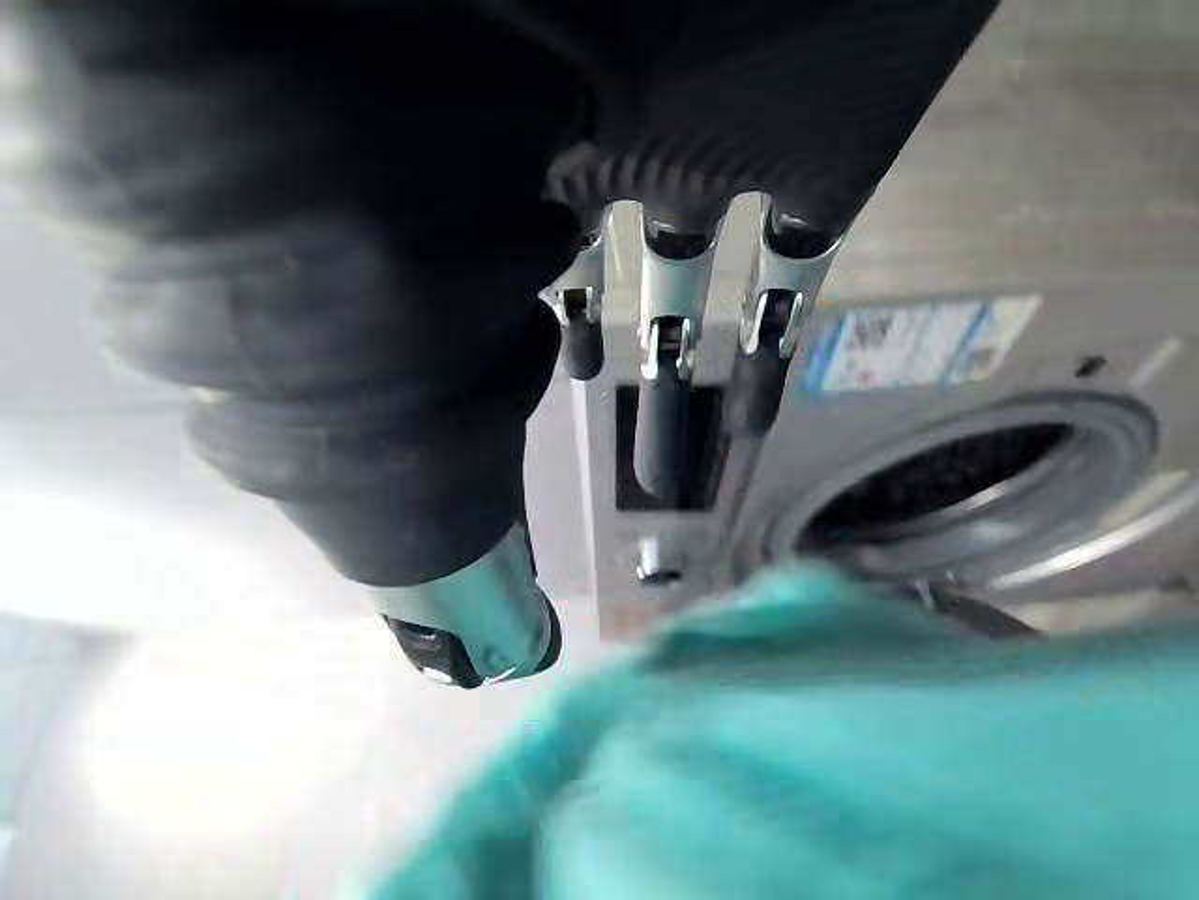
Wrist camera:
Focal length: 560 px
**Suppose the image is cut in two down the middle and only the right piece is saved. Is the cloth at (x=939, y=741) in the saved piece?**
yes

**Poking the blue-and-white sticker at (x=947, y=342) so it moves away from the image's vertical centre line: right or left side?**
left

